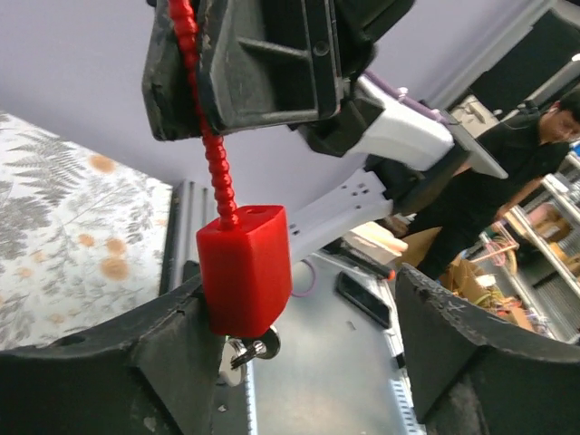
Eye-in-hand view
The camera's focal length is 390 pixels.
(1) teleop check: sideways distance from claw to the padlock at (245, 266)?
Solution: About 1.7 centimetres to the left, I think.
